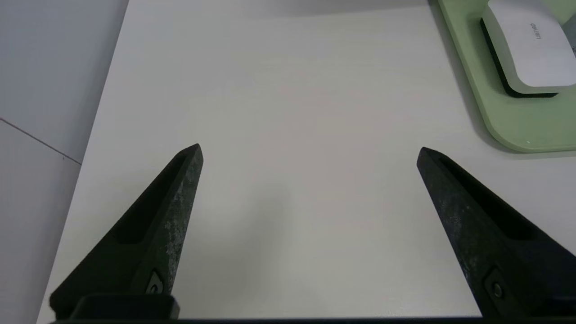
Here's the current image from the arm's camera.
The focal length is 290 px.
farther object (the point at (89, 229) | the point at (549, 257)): The point at (89, 229)
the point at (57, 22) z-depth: 0.304 m
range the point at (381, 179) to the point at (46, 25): 0.369 m
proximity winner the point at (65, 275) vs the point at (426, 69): The point at (65, 275)
